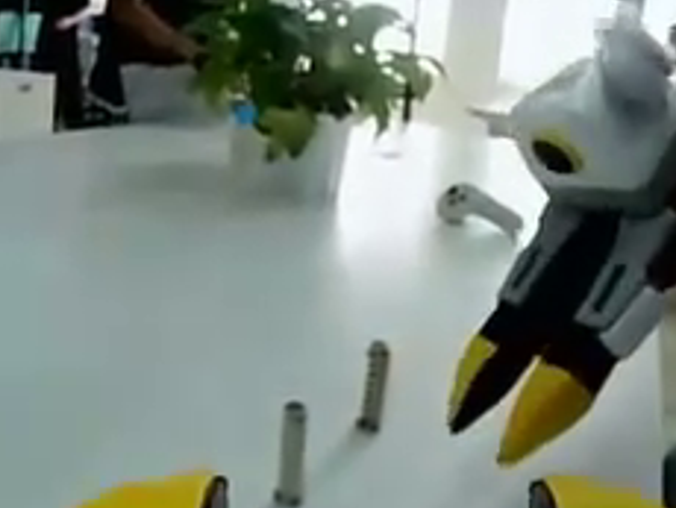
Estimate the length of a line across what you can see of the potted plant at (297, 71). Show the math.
Real size ≈ 23.8 cm
Endpoints: (247, 125), (362, 3)
Apparent size = √((362 - 247)² + (125 - 3)²) = 168 px
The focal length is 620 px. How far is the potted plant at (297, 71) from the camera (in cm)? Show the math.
Depth = focal length · real size / apparent size = 620 · 23.8 / 168 = 87.8 cm
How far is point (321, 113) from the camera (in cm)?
87.6
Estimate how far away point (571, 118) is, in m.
0.258
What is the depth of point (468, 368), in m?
0.289
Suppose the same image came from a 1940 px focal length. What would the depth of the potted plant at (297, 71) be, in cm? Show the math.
Depth = focal length · real size / apparent size = 1940 · 23.8 / 168 = 274.8 cm
